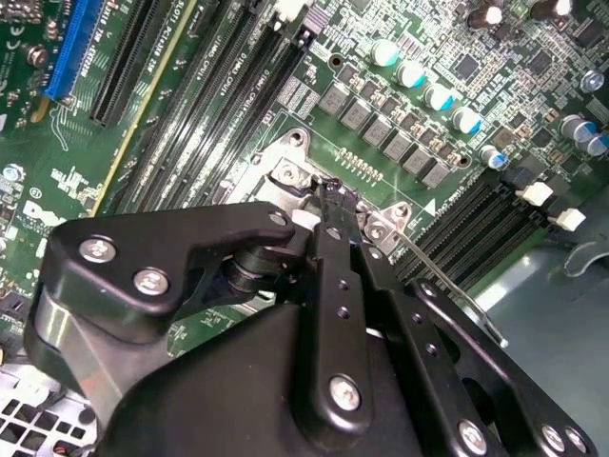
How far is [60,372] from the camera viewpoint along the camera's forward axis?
0.245 ft

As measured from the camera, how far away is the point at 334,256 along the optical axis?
0.366 feet

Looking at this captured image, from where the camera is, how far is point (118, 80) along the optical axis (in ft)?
0.440

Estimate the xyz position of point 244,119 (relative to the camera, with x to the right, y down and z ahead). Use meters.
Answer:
(-0.023, -0.042, 0.148)

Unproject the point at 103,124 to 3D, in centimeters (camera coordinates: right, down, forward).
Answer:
(-7.6, -3.9, 14.2)

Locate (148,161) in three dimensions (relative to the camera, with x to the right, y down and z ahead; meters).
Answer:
(-0.064, -0.027, 0.155)

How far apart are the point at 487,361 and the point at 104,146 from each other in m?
0.160

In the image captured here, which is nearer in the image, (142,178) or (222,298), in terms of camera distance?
(222,298)

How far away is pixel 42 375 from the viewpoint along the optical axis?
0.802 ft

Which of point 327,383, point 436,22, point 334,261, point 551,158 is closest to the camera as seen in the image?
point 327,383

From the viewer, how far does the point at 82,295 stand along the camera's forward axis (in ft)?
0.216

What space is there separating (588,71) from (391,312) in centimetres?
12.1

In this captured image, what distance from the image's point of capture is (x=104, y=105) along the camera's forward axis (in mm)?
139

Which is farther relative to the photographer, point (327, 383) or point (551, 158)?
point (551, 158)

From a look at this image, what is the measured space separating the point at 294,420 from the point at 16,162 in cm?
16.7

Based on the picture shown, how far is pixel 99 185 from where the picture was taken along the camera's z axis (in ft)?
0.540

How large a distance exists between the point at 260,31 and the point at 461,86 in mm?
77

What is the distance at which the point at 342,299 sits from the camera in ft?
0.294

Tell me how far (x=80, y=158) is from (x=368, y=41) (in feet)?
0.415

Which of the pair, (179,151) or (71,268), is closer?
(71,268)

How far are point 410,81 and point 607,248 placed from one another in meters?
0.102

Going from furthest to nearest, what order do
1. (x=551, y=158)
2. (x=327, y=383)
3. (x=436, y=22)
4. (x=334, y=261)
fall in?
(x=551, y=158) → (x=436, y=22) → (x=334, y=261) → (x=327, y=383)

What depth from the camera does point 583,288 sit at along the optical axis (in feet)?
0.491
